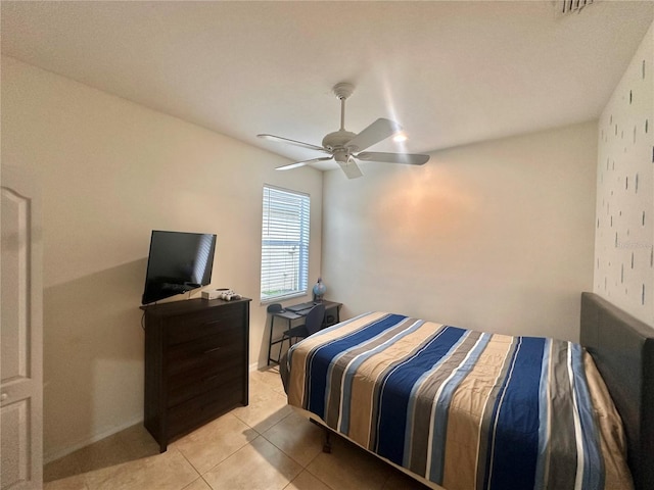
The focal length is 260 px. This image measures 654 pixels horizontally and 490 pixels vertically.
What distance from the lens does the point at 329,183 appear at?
3.91 metres

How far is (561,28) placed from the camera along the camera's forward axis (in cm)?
129

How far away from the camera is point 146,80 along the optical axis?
1.79m

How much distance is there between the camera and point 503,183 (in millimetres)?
2598

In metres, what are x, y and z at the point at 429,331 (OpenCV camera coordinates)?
(1.00, 0.84, 2.49)

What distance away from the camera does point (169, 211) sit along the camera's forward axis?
2314mm

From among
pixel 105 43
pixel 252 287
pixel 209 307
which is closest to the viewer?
pixel 105 43

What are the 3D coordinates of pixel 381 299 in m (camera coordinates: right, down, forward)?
(0.73, 0.73, 3.40)

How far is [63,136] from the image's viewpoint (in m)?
1.79

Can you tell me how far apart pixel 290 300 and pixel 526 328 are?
8.75 ft

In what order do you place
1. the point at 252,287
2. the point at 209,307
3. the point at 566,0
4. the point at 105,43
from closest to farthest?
1. the point at 566,0
2. the point at 105,43
3. the point at 209,307
4. the point at 252,287

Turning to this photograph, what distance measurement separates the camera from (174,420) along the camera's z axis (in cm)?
193

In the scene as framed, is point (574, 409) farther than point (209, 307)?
No

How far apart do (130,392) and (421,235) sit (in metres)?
3.22

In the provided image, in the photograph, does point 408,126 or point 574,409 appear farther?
point 408,126

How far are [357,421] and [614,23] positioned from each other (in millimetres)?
2554

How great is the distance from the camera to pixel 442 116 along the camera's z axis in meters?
2.21

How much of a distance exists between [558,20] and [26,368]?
3.19 m

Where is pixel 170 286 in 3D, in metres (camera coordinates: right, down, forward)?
(-1.28, 0.34, 2.08)

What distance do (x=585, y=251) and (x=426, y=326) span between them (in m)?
1.52

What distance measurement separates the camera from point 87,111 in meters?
1.87

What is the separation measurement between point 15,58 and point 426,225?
357cm

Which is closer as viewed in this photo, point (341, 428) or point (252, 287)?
point (341, 428)
